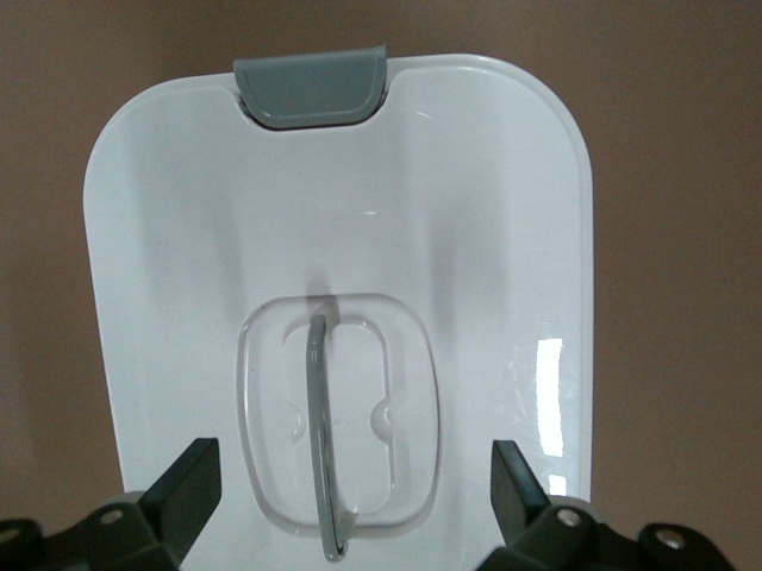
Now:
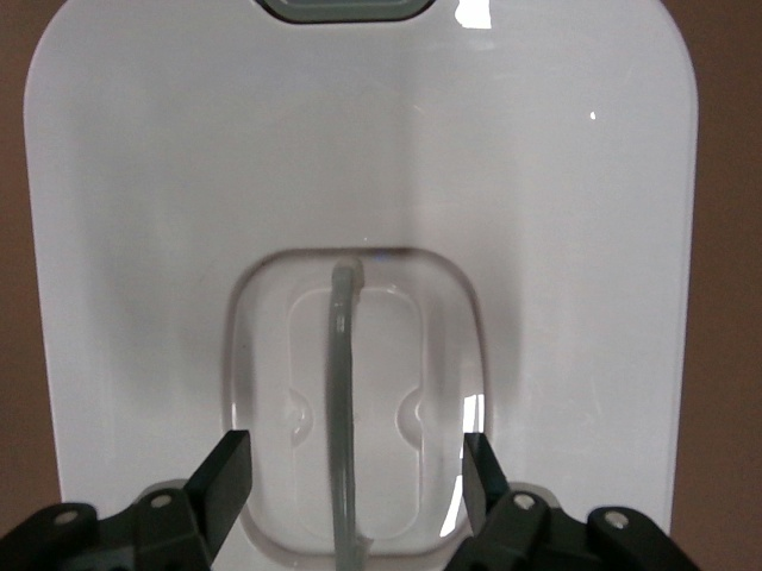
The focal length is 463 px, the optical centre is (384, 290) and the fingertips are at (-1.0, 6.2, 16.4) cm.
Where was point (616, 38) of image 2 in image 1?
[521, 133]
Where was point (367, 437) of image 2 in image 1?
[347, 437]
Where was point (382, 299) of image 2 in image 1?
[354, 332]
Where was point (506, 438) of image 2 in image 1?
[455, 434]
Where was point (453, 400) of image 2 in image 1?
[413, 407]
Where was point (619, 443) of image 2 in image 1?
[542, 436]
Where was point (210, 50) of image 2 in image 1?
[214, 152]
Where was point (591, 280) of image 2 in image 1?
[512, 313]
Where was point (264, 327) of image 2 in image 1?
[266, 355]
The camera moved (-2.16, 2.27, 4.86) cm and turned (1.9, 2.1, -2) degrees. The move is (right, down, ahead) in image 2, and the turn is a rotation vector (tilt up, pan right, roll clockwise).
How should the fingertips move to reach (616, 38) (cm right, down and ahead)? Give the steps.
In image 1: (521, 133)
Lens distortion: small
Without the rotation = (521, 133) rotated by (-1.9, -2.1, 2) degrees = (506, 156)
Disparity in y = 156 - 38 = 118 px
Pixels from centre = 156 - 290 = -134 px
Depth = (focal length * move down - pixels from centre * move ahead) / disparity = (463 * 2.27 - (-134) * 4.86) / 118 = (1051.01 - (-651.24)) / 118 = 1702.25 / 118 = 14.4 cm
Right of the camera = (x - centre x) * depth / focal length = (616 - 384) * 14.4 / 463 = 7.2 cm
Down from the camera = (y - centre y) * depth / focal length = (38 - 290) * 14.4 / 463 = -7.8 cm
From the fingertips = (right, down, depth) - fingertips = (7.2, -7.8, 14.4) - (-1.0, 6.2, 16.4) = (8.2, -14.0, -2.0) cm
Would closing now pinch that exact spot? no
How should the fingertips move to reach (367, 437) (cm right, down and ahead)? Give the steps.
In image 1: (347, 437)
Lens distortion: small
Without the rotation = (347, 437) rotated by (-1.9, -2.1, 2) degrees = (324, 453)
Disparity in x = 324 - 367 = -43 px
Pixels from centre = 324 - 384 = -60 px
Depth = (focal length * move right - pixels from centre * move ahead) / disparity = (463 * (-2.16) - (-60) * 4.86) / (-43) = (-1000.08 - (-291.6)) / (-43) = -708.48 / (-43) = 16.5 cm
Right of the camera = (x - centre x) * depth / focal length = (367 - 384) * 16.5 / 463 = -0.6 cm
Down from the camera = (y - centre y) * depth / focal length = (437 - 290) * 16.5 / 463 = 5.2 cm
From the fingertips = (right, down, depth) - fingertips = (-0.6, 5.2, 16.5) - (-1.0, 6.2, 16.4) = (0.4, -1.0, 0.1) cm
Would closing now pinch that exact spot? yes
